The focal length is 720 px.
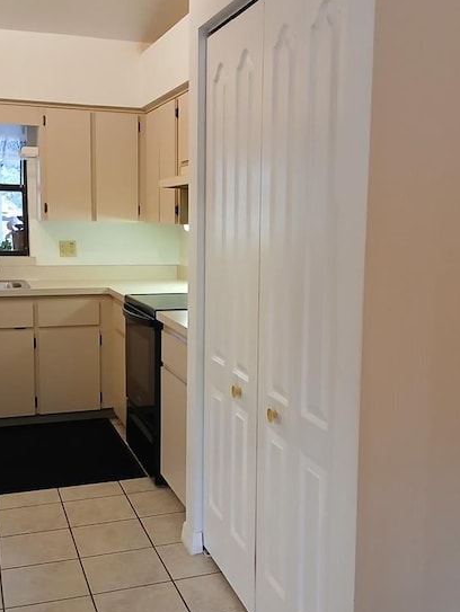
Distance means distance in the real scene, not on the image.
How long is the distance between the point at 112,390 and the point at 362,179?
3319 millimetres

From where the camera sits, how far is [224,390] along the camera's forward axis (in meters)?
2.59

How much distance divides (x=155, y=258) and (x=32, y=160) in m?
1.06

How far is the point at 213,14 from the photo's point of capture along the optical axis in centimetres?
251

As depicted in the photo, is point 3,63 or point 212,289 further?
point 3,63

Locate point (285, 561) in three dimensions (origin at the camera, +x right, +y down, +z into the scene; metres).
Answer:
(0.17, 0.77, 2.16)

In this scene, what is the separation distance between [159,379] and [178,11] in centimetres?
230

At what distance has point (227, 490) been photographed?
2617 millimetres

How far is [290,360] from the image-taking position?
2063mm

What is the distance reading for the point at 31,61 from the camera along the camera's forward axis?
4.48 metres

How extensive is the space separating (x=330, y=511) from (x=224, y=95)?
145 cm

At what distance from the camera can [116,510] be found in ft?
10.9

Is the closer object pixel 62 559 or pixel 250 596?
pixel 250 596

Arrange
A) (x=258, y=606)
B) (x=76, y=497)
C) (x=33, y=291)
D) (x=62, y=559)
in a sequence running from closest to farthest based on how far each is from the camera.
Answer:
(x=258, y=606) < (x=62, y=559) < (x=76, y=497) < (x=33, y=291)

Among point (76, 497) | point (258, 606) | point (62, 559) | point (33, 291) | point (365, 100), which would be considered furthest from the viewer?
point (33, 291)

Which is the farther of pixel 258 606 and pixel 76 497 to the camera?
pixel 76 497

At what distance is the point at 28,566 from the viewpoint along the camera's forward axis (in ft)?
9.22

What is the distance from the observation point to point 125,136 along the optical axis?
15.3 ft

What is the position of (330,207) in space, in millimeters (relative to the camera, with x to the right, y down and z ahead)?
(254, -246, 1818)

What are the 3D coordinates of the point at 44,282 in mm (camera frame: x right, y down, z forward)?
(-1259, -160, 4959)

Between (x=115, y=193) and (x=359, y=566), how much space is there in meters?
3.46

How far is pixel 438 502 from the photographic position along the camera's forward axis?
5.72 feet

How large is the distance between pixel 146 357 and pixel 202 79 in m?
1.48
